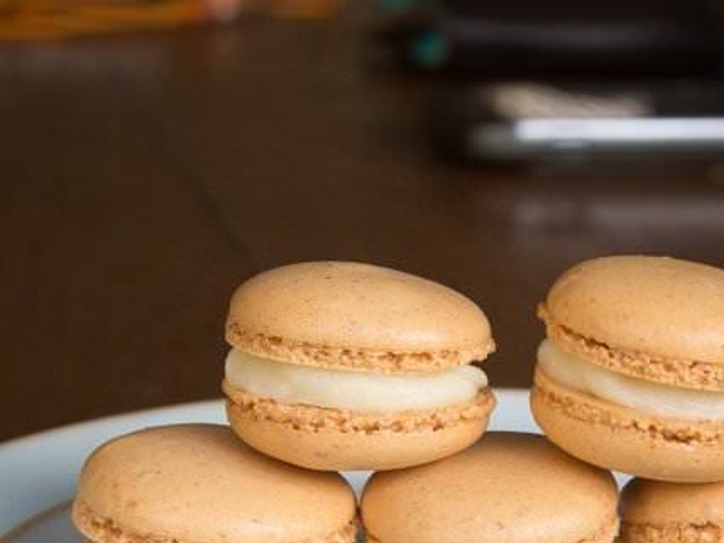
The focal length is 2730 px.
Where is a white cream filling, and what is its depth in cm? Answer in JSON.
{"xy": [352, 386], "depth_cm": 45.0}
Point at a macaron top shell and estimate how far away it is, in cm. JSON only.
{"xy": [207, 501], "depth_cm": 44.5}
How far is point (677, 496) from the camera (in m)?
0.464
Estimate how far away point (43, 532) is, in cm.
49.9
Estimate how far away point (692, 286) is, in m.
0.457
